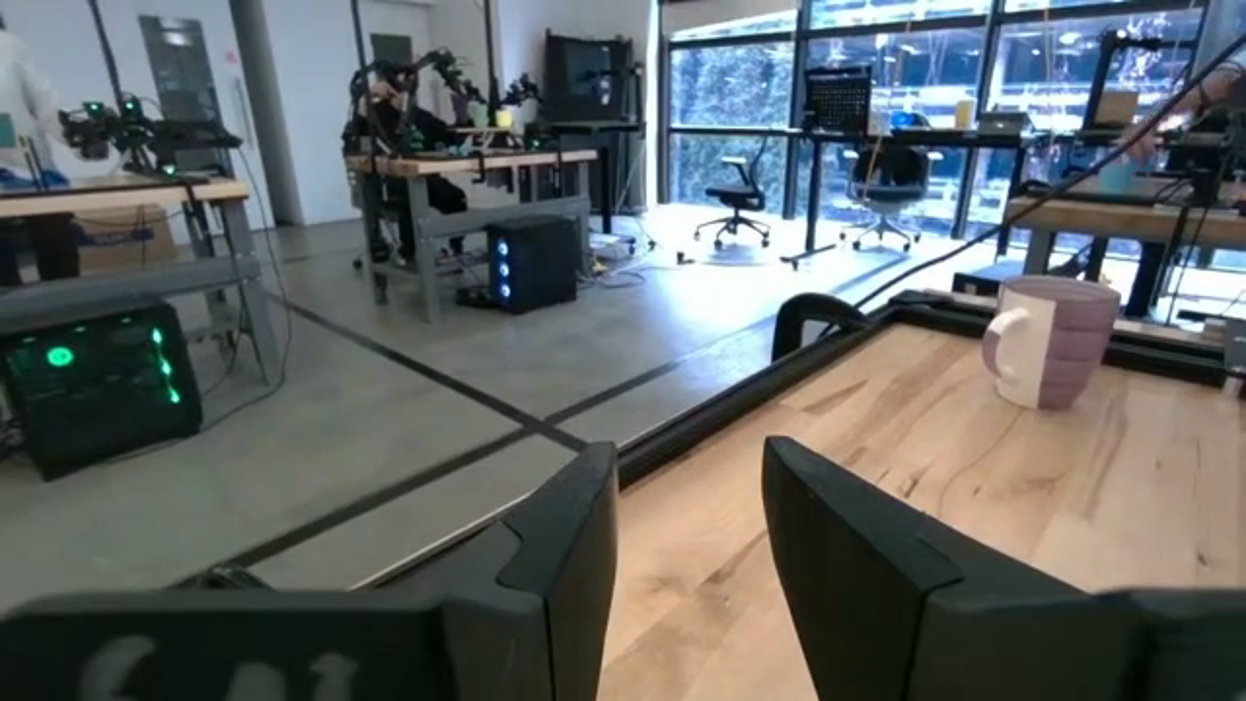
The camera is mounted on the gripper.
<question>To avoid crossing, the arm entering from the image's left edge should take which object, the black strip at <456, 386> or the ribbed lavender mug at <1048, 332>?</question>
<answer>the black strip</answer>
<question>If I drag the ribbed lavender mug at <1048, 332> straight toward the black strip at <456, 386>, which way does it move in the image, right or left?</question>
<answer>left</answer>
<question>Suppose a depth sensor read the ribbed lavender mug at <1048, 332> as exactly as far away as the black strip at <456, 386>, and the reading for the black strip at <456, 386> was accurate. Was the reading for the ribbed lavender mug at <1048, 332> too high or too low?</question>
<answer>too high</answer>
